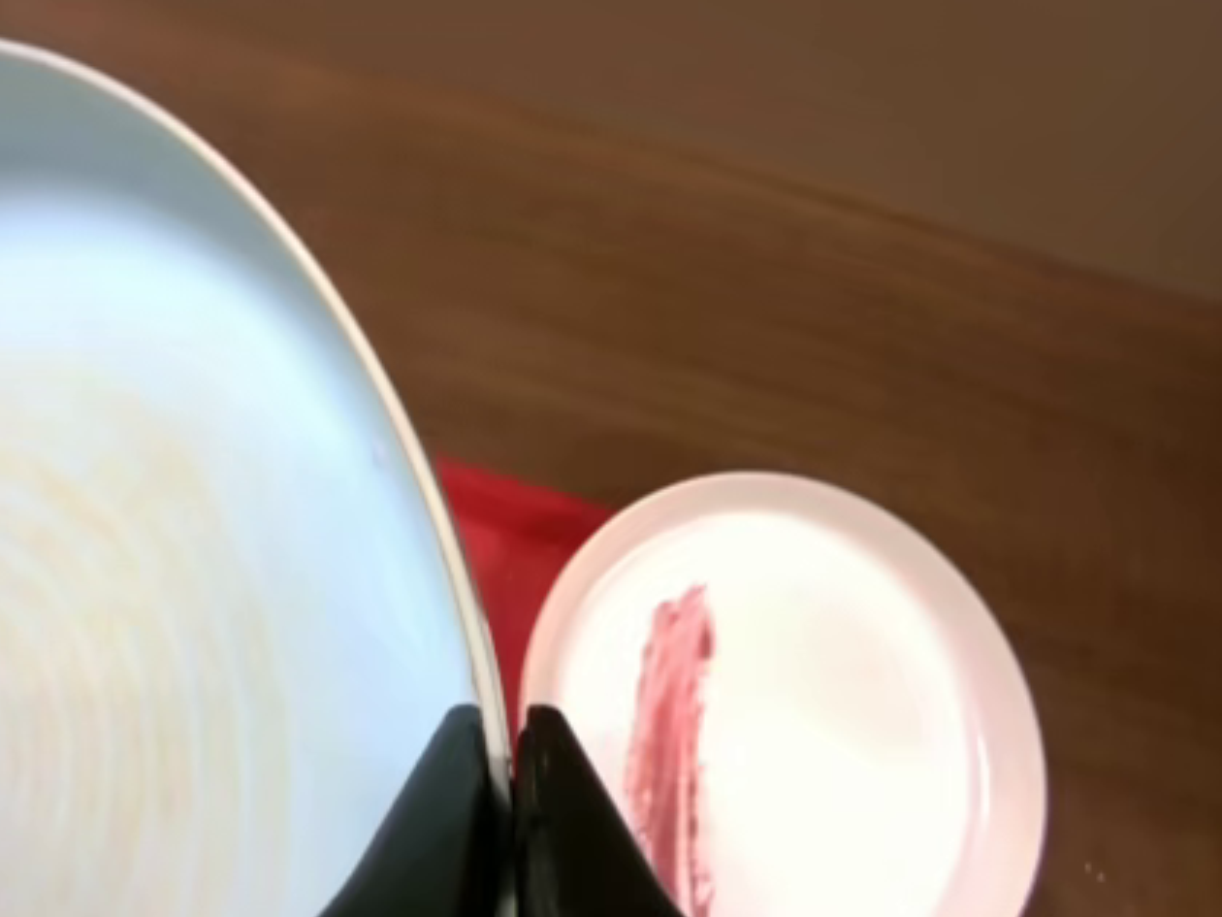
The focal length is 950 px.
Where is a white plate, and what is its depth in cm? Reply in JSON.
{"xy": [871, 743], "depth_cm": 34.4}
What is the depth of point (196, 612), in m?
0.124
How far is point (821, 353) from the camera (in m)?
0.455
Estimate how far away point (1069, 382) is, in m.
0.467
